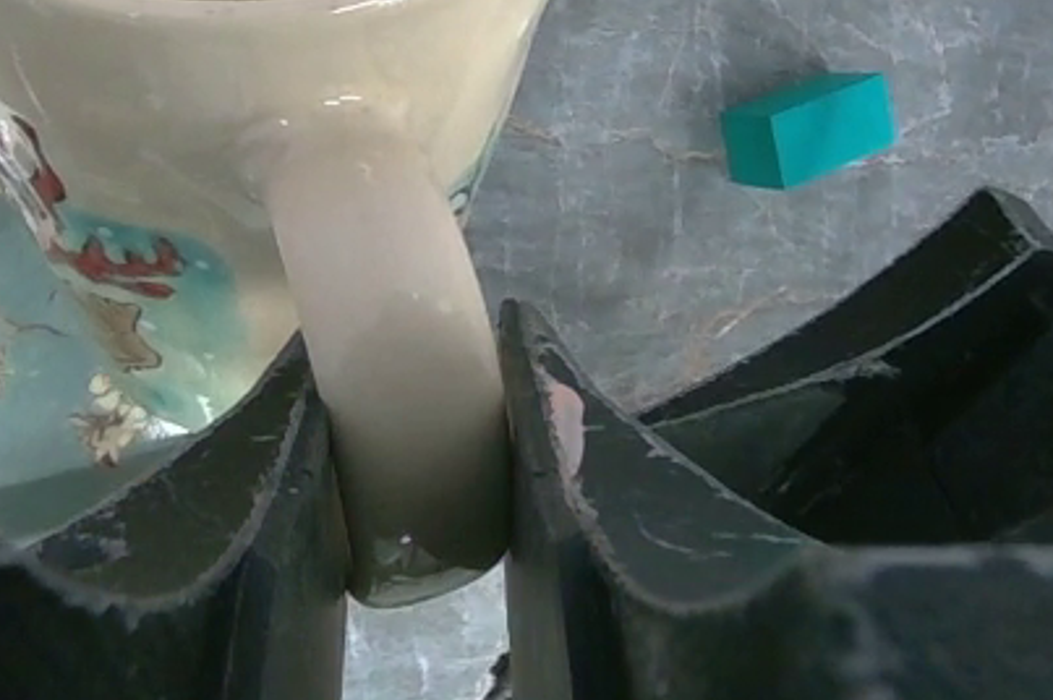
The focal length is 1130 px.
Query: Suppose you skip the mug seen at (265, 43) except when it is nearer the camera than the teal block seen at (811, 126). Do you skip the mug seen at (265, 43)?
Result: no
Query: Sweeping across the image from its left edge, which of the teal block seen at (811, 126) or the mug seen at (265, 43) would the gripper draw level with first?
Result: the mug
